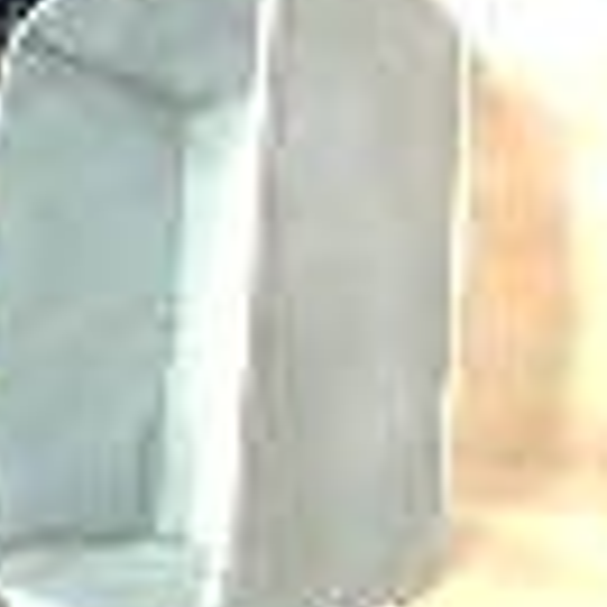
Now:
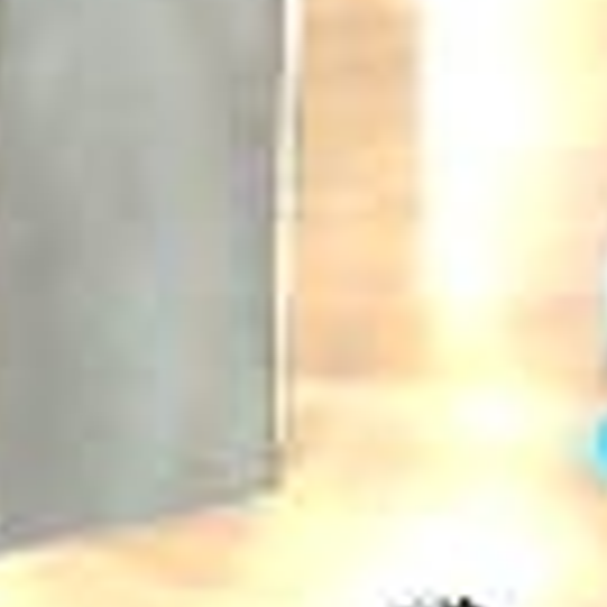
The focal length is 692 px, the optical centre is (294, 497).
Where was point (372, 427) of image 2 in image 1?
[519, 547]
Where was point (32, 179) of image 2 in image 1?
[288, 340]
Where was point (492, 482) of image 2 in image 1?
out of view
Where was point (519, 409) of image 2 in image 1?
out of view
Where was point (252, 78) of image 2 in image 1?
[433, 248]
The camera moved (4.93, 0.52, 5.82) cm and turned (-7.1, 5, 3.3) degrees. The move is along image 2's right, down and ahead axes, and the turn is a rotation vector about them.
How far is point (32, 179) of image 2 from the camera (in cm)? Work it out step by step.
In image 1: (288, 340)
Lens distortion: too large to triangulate
Depth ≈ 18.7 cm
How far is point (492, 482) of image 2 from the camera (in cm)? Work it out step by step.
In image 1: out of view, so can't triangulate
Depth ≈ 25.7 cm
